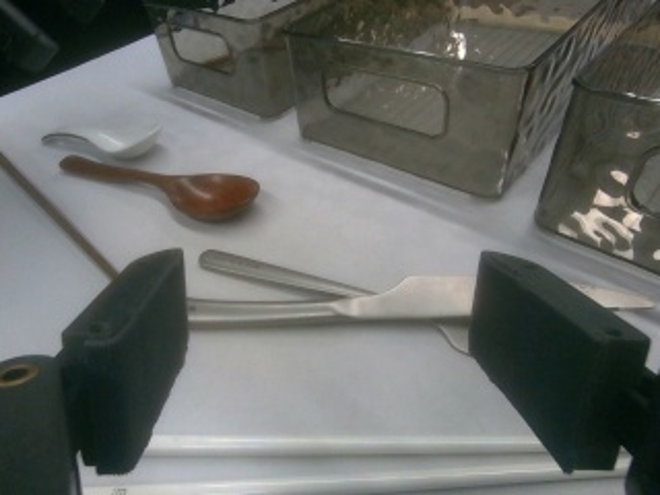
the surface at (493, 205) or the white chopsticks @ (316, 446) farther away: the surface at (493, 205)
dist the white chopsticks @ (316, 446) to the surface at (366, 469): 0.02 m
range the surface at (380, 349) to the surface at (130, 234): 0.17 m
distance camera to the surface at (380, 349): 0.20 m
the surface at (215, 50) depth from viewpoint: 0.35 m
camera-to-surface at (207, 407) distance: 0.18 m
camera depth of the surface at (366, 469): 0.16 m
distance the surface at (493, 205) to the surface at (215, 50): 0.24 m
